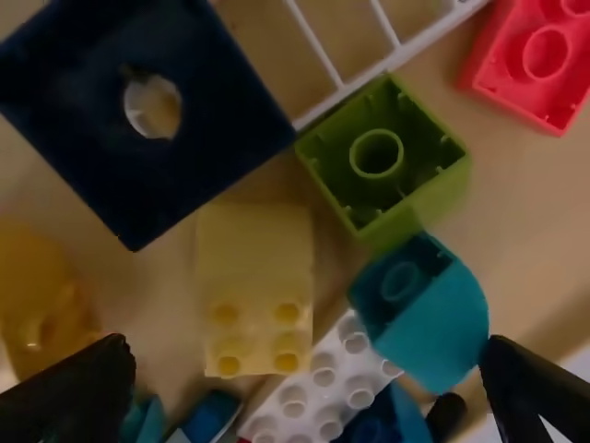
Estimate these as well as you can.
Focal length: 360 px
Operator: how much behind the dark blue plate at (x=185, y=194) is the spot at pixel (x=415, y=316)
Options: 3.0 in | 0.7 in | 6.4 in | 1.5 in
Robot: 1.5 in
Operator: How far away from the viewer does the green block at (x=383, y=157) sit?
Options: 10.9 in | 3.7 in | 6.3 in
Robot: 3.7 in
Operator: How far away does the rounded teal block at (x=429, y=318) sit from the point where this was shot?
Options: 2.0 in | 0.6 in | 3.7 in | 1.1 in
Robot: 3.7 in
Operator: What's the depth of the pale yellow block at (x=255, y=287) in this frame?
Options: 8.3 in | 3.8 in | 17.8 in | 38.3 in
Robot: 3.8 in
Operator: How far does the camera sit from the spot at pixel (x=304, y=360)?
Options: 4.1 in | 7.4 in
Robot: 4.1 in
Operator: The red block at (x=535, y=60): less than 2 in from camera?
Options: No | Yes
Robot: No
Operator: Quick one: depth of the spot at pixel (x=532, y=241)?
Options: 3.2 in | 6.9 in | 10.1 in | 4.7 in
Robot: 4.7 in
Operator: Depth to the spot at pixel (x=46, y=265), please.
Options: 2.2 in | 4.1 in | 1.2 in | 7.8 in
Robot: 4.1 in
